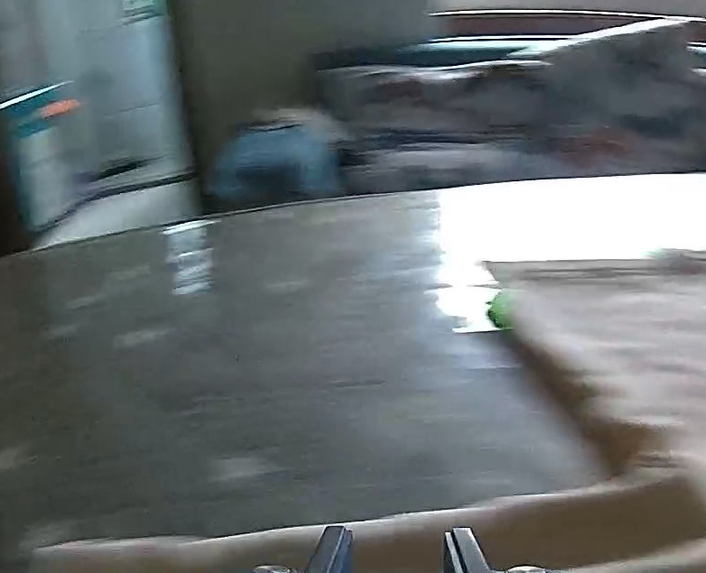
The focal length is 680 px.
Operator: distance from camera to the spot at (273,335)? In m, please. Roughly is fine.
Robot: Somewhere near 0.37 metres.
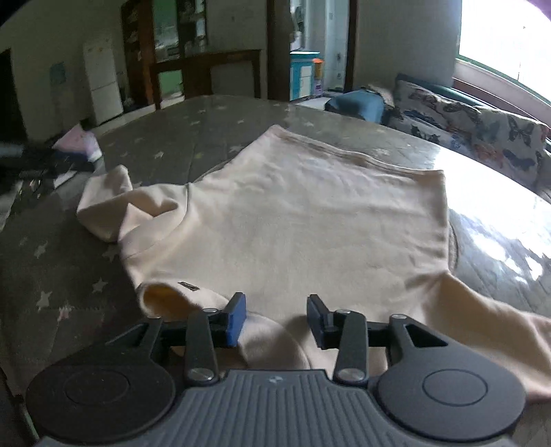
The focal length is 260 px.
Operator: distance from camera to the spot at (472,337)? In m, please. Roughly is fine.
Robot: Somewhere near 0.14 metres.
